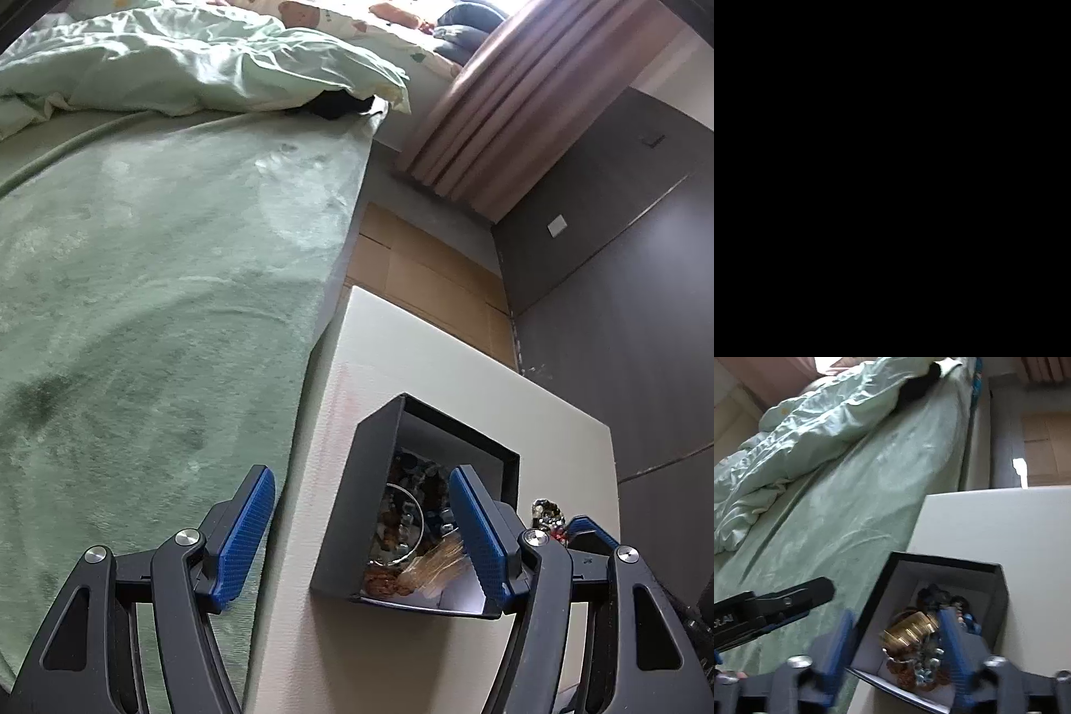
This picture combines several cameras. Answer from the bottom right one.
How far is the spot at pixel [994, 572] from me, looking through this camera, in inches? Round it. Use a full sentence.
Relative to the camera, the spot at pixel [994, 572] sits at a depth of 6 in.

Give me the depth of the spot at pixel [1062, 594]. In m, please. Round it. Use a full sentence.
The z-distance from the camera to the spot at pixel [1062, 594] is 0.17 m.

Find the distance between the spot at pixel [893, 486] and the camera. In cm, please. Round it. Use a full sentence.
The estimated depth of the spot at pixel [893, 486] from the camera is 41 cm.

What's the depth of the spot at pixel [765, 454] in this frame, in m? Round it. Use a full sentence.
Seen from the camera, the spot at pixel [765, 454] lies at a depth of 0.87 m.

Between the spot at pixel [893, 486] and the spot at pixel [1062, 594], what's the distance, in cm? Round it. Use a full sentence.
The vector from the spot at pixel [893, 486] to the spot at pixel [1062, 594] has a length of 30 cm.

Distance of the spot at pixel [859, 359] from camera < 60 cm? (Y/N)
N

